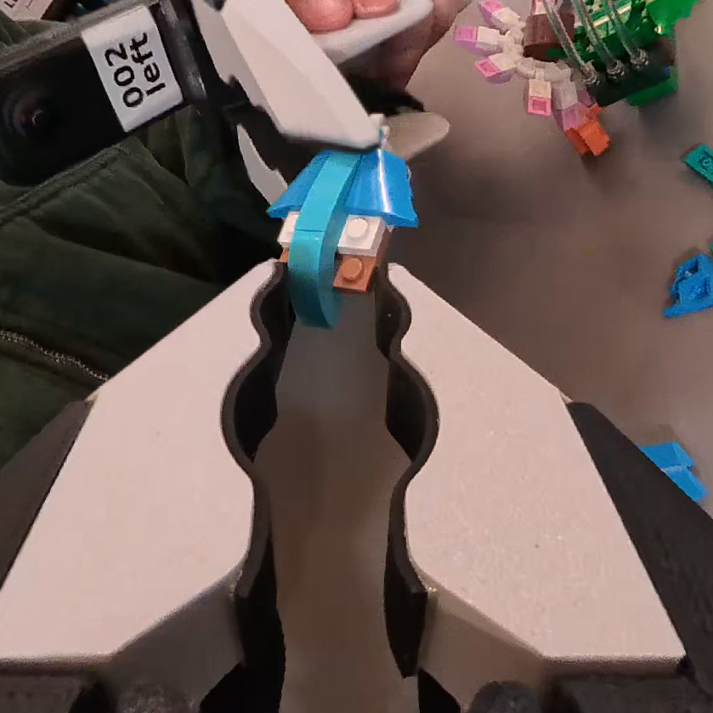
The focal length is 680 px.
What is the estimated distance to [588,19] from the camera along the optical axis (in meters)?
0.23

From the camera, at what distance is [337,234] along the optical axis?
14.6 cm

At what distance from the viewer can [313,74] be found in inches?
6.13

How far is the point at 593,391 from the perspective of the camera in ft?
0.74

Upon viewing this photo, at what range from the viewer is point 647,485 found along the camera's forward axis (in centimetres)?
8.4

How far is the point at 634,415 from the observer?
21.4 centimetres
